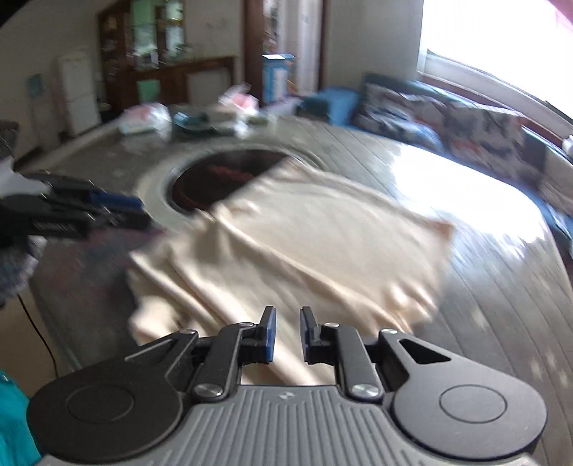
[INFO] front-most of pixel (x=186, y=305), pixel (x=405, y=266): pixel (x=186, y=305)
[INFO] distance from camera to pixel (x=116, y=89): 3135 mm
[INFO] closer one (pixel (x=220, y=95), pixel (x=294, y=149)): pixel (x=294, y=149)
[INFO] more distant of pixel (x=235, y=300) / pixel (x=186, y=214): pixel (x=186, y=214)
